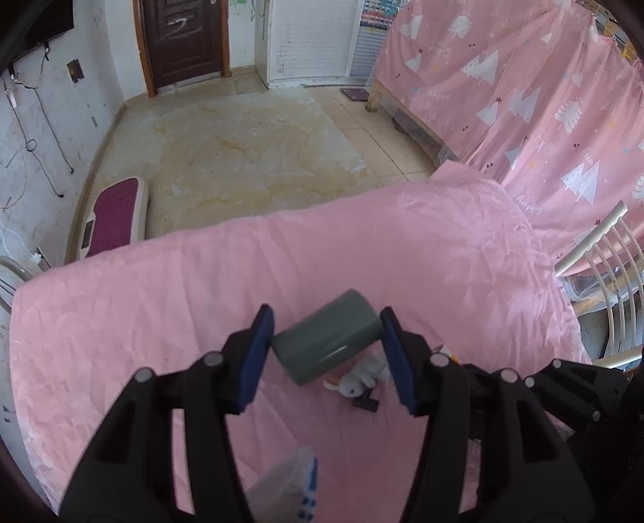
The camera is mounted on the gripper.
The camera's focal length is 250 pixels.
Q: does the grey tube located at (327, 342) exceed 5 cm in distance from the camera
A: Yes
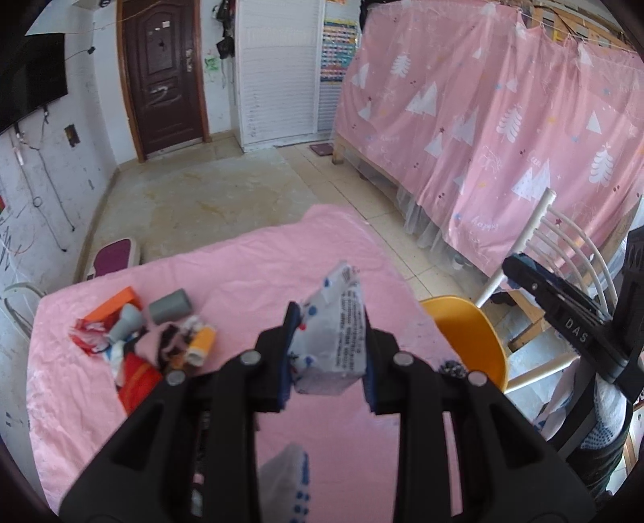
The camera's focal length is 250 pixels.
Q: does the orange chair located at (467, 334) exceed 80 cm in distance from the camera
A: No
